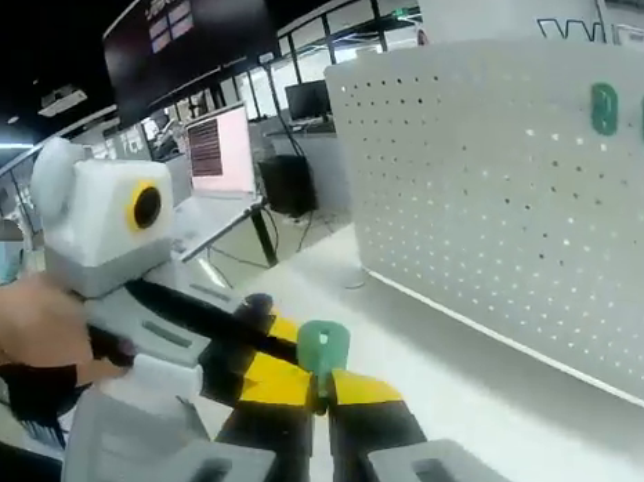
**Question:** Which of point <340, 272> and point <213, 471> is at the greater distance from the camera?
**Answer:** Point <340, 272>

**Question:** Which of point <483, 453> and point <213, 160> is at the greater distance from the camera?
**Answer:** Point <213, 160>

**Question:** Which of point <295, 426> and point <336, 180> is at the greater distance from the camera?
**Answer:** Point <336, 180>

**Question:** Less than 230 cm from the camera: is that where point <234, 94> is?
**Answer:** No

